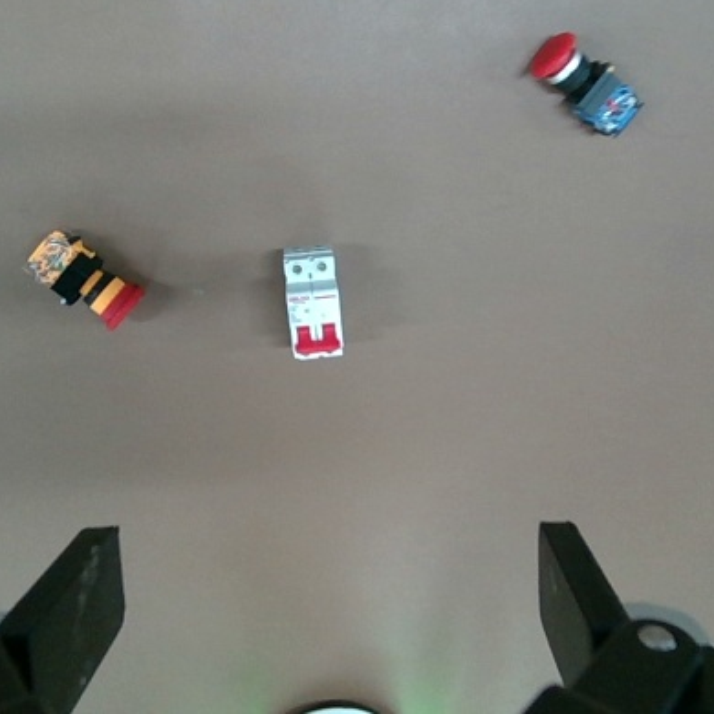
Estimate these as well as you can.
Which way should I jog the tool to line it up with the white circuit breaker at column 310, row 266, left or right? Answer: left
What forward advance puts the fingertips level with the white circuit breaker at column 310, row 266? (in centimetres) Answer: 34.2 cm
